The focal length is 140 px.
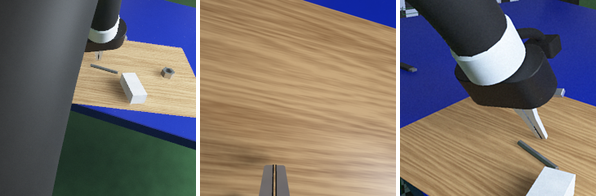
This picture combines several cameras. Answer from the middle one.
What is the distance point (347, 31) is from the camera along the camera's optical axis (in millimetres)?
150

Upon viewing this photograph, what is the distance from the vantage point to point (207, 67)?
101 mm

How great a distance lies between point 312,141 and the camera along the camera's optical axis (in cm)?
12.2

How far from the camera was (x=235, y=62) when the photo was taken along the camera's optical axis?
10.9cm

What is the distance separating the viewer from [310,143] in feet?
0.399

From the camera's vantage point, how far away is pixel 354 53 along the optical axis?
14.9 centimetres

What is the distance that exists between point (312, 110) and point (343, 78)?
1.72 inches

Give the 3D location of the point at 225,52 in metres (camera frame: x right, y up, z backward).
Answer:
(-0.059, 0.037, -0.107)

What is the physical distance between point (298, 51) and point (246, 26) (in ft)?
0.163

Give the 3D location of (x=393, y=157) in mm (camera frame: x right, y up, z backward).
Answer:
(85, -54, -147)

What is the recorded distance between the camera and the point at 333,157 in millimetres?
127

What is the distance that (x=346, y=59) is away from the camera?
0.476ft

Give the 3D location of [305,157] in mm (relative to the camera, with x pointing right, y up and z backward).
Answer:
(5, -49, -119)

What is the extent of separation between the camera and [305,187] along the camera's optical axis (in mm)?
115
